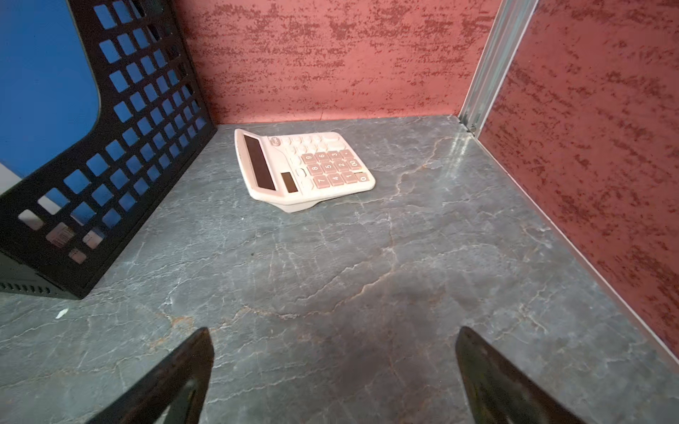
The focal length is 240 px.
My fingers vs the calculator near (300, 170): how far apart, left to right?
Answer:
Around 4.2 centimeters to the left.
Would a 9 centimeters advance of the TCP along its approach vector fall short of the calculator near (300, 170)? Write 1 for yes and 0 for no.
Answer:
1
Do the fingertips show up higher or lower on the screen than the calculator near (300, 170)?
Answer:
In the photo, the fingertips appear lower than the calculator near (300, 170).
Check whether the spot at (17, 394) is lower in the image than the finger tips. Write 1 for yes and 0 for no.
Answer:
1.
